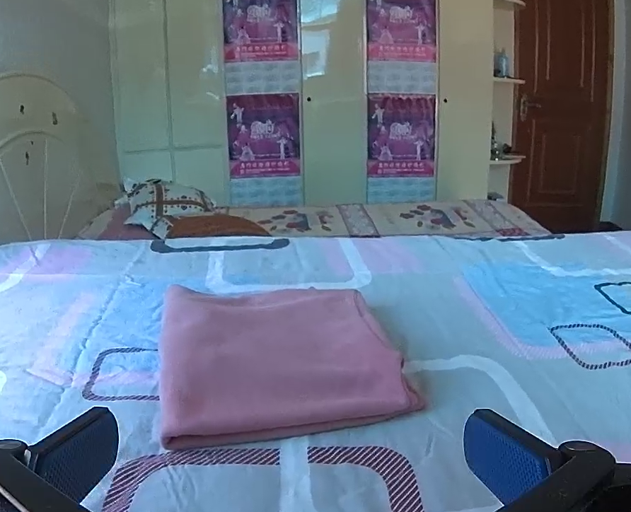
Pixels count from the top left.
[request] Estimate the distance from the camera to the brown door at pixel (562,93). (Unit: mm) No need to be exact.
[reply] The depth is 3348 mm.
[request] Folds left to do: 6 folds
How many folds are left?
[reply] There are 6 folds left to do.
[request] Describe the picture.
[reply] A folded pink cloth lies on a patterned bed between two gripper fingers, with a cream wardrobe and a brown door in the background.
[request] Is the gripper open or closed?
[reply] It is open.
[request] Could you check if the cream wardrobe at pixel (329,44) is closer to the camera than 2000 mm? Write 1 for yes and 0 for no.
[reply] 0
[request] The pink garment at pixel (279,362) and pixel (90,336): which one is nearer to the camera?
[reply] The closer one is the pink garment at pixel (279,362).
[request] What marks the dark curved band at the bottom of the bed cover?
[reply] Diagonal stripes
